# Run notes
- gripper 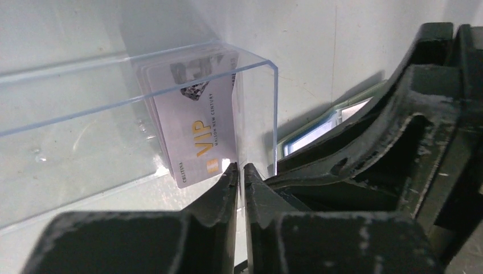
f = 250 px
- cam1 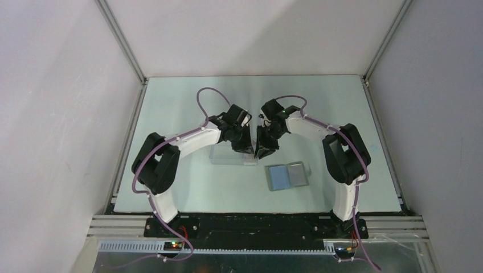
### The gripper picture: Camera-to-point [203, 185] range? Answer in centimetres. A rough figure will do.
22 cm

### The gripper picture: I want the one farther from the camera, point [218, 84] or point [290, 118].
point [290, 118]

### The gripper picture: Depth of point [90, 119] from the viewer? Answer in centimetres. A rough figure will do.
15 cm

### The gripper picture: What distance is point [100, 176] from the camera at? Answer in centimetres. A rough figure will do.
17 cm

